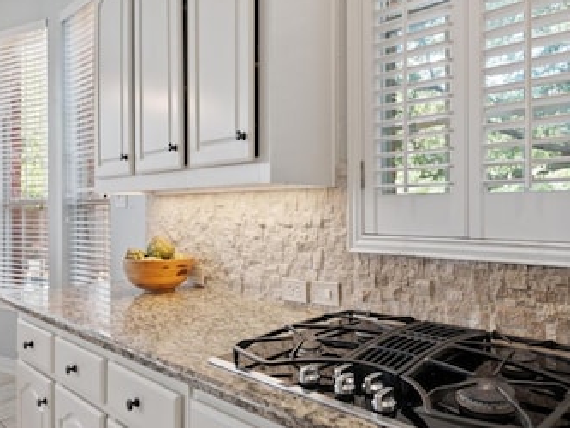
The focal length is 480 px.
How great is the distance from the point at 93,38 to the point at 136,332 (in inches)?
94.4

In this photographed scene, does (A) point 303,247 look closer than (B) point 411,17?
No

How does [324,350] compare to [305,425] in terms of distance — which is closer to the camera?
[305,425]

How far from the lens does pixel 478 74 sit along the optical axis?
1.23m

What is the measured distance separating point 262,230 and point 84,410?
0.83 meters

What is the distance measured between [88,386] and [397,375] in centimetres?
105

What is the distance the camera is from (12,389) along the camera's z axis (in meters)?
3.63

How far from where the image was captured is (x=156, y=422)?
4.05 ft

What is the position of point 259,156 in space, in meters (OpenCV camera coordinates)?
(-0.07, -0.18, 1.53)

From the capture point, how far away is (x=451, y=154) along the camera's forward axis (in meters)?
1.31

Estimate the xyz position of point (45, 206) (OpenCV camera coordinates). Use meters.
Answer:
(-1.70, -0.06, 3.78)

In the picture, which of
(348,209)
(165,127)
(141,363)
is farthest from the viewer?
(165,127)

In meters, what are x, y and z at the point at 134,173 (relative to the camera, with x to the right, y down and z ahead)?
(-0.61, -0.17, 2.12)

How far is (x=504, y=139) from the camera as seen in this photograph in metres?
1.19

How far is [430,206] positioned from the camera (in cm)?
136

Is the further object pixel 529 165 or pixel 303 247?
pixel 303 247

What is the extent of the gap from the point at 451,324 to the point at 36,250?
11.2 ft

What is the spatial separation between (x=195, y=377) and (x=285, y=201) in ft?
2.92

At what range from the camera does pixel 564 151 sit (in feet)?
3.57

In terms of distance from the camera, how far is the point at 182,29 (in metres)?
1.84

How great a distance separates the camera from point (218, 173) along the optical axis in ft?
5.50

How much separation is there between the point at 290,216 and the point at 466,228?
2.36 ft

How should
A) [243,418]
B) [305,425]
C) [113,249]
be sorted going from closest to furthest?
[305,425] < [243,418] < [113,249]
